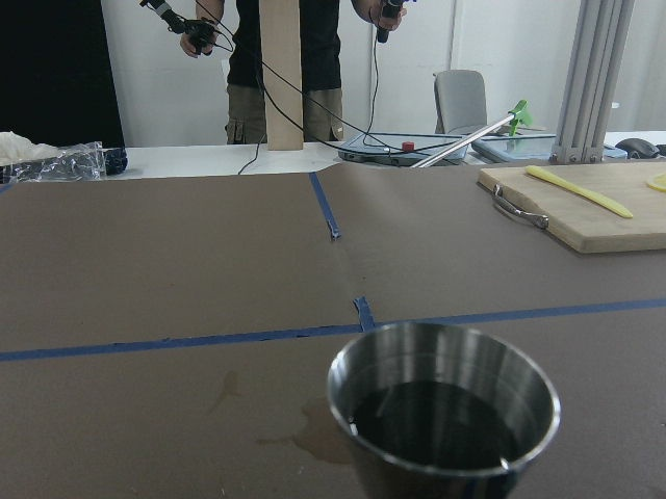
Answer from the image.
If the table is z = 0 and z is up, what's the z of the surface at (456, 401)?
0.078 m.
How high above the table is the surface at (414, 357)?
0.091 m.
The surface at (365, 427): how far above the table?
0.074 m.
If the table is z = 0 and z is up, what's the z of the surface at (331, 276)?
0.000 m.
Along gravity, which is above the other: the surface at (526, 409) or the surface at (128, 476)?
The surface at (526, 409).
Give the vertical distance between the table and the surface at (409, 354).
0.092 m.
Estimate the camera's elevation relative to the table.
0.188 m.
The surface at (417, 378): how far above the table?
0.084 m.
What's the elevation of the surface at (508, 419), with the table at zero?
0.080 m.
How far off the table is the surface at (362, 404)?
0.081 m.
